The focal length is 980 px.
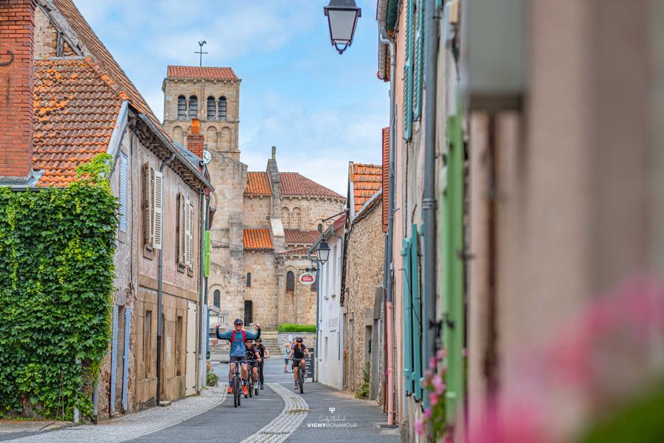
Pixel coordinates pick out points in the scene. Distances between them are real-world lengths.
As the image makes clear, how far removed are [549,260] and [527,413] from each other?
46cm

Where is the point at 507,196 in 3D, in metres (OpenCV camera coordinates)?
(0.64, -0.09, 3.59)

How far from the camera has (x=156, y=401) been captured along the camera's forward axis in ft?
70.3

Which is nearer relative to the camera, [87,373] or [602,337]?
[602,337]

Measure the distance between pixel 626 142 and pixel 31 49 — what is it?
621 inches

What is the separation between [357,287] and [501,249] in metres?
23.2

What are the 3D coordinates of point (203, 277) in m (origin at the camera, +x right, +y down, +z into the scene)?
(-4.02, 1.75, 30.88)

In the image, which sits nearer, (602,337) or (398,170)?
(602,337)

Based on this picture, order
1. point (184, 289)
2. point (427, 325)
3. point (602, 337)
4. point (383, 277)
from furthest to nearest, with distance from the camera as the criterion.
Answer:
1. point (184, 289)
2. point (383, 277)
3. point (427, 325)
4. point (602, 337)

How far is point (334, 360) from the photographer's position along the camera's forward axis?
34438mm

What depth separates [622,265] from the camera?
2355mm

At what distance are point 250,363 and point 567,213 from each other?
23.3 meters

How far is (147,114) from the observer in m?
20.3

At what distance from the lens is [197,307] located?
1136 inches

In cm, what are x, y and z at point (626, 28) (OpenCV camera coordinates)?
(72, -48, 242)

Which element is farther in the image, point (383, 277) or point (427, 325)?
point (383, 277)

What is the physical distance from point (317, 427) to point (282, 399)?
9.52 metres

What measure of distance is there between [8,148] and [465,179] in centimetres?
1256

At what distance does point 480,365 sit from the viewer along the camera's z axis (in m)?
4.52

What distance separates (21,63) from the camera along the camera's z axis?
54.6 ft

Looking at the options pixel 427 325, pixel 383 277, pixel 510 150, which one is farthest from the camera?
pixel 383 277

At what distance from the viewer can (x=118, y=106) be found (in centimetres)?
1805

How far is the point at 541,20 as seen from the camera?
9.80 feet
